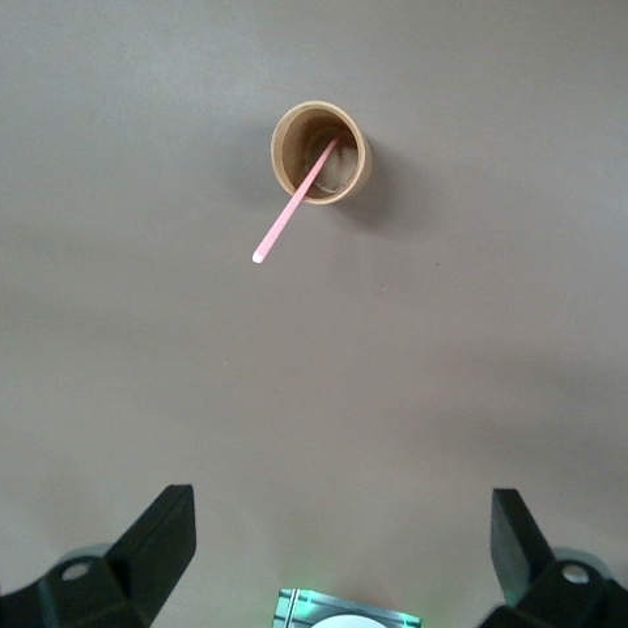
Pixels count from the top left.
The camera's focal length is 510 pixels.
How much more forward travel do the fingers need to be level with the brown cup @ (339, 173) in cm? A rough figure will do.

40

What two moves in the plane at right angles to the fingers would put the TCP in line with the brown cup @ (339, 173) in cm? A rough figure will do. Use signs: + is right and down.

(-3, -17)

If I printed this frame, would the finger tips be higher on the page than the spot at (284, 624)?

yes

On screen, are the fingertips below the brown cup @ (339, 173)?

yes

